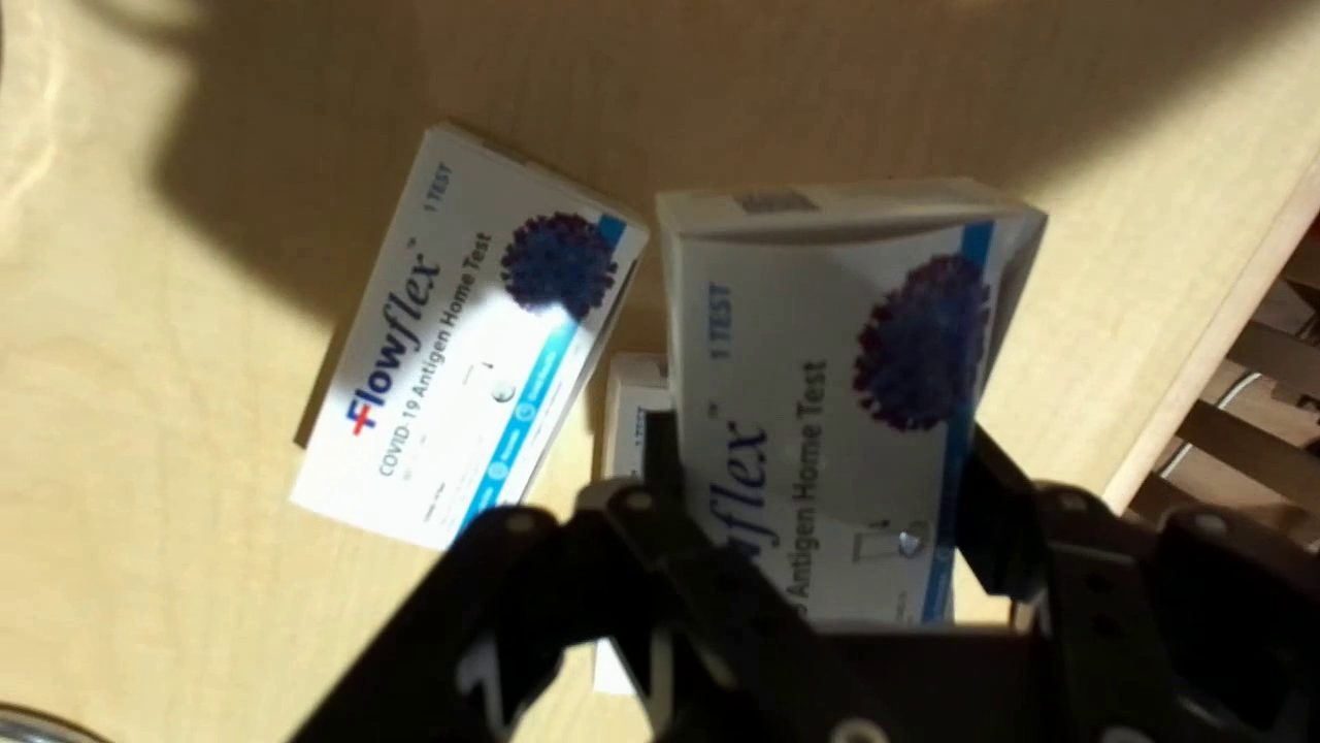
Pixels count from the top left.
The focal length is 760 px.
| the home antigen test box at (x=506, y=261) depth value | 210 millimeters |
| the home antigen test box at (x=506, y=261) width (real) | 66 millimeters |
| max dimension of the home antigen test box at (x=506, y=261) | 122 millimeters |
